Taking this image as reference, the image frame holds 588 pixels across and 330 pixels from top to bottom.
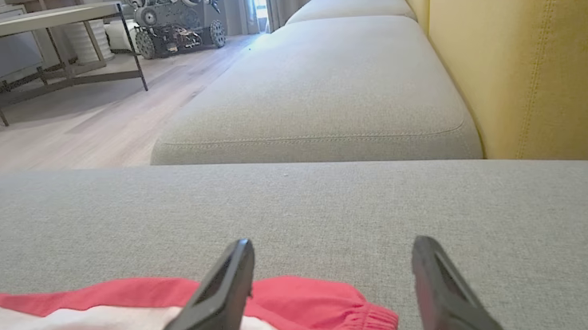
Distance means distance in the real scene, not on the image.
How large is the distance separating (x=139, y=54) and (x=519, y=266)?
3623 mm

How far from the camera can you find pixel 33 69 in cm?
274.4

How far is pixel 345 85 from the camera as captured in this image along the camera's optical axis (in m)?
0.745

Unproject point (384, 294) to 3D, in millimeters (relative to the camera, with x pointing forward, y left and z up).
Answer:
(243, -58, -84)

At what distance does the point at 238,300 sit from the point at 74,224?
35.3 cm

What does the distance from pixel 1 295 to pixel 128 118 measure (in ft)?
6.052

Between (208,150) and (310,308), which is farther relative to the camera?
(208,150)

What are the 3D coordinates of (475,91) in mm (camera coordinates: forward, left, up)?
(692, -320, 131)

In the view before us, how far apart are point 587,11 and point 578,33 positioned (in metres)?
0.025

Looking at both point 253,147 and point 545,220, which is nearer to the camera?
point 545,220

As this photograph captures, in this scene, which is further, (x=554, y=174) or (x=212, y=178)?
(x=212, y=178)

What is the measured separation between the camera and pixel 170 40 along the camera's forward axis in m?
3.370

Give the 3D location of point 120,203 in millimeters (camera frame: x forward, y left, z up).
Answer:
(411, 175, -40)

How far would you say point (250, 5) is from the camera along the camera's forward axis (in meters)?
3.836

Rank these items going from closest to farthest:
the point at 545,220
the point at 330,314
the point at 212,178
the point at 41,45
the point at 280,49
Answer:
the point at 330,314 < the point at 545,220 < the point at 212,178 < the point at 280,49 < the point at 41,45

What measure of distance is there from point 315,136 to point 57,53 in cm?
289.9

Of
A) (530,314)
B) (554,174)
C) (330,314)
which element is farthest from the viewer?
(554,174)

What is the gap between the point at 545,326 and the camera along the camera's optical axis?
0.670 feet

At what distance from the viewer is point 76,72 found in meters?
3.094

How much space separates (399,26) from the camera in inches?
50.63

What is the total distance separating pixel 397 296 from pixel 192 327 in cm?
19.1

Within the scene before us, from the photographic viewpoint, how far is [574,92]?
1.576 ft

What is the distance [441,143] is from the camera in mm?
606
